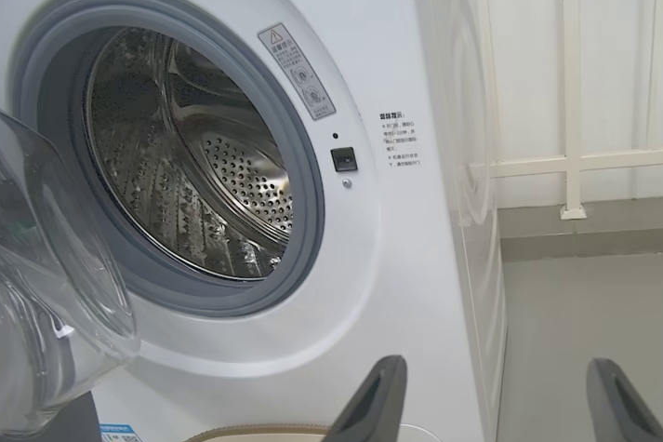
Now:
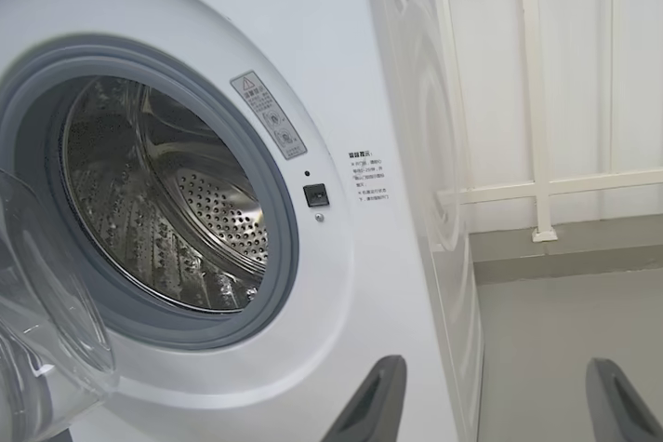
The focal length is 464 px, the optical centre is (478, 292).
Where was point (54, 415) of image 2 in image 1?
[76, 377]
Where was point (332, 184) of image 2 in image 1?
[361, 148]
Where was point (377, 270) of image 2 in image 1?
[405, 240]
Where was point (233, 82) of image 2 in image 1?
[261, 35]
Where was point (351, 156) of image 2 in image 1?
[382, 118]
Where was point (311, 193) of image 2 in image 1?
[339, 156]
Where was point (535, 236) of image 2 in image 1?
[563, 214]
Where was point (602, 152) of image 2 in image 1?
[637, 127]
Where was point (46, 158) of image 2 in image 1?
[69, 115]
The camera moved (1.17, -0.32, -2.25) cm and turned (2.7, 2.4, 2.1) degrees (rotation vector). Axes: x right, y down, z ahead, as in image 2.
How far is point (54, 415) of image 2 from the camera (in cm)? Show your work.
In image 1: (76, 377)
Lens distortion: too large to triangulate
Estimated depth ≈ 33.8 cm
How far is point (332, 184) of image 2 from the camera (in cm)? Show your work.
In image 1: (361, 148)
Lens distortion: small
Without the rotation = (361, 148) rotated by (-2.7, -2.4, -2.1) degrees = (337, 175)
Parallax in y = 175 - 184 = -9 px, too small to triangulate
Estimated depth ≈ 43.3 cm
